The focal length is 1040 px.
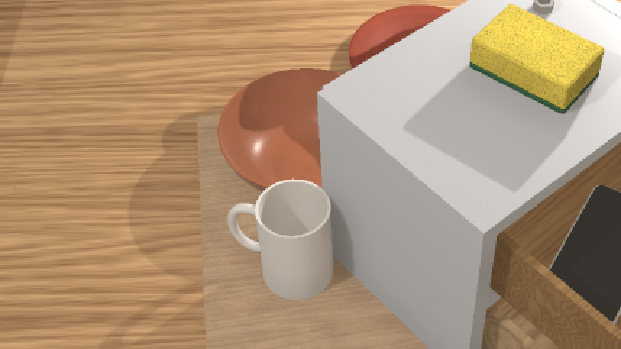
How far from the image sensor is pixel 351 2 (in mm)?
1402

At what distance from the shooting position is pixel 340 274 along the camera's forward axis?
110.8 centimetres

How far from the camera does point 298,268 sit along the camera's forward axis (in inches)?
41.29

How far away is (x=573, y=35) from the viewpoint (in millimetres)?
936

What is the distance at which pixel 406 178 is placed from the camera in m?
0.897

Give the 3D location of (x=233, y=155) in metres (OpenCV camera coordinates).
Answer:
(-0.086, -0.022, 1.178)

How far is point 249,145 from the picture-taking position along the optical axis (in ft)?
3.973

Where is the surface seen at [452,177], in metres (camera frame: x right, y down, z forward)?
(0.121, 0.003, 0.878)

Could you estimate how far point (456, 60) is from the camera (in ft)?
3.193

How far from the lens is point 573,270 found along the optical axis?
0.929 metres

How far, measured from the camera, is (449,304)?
956 mm
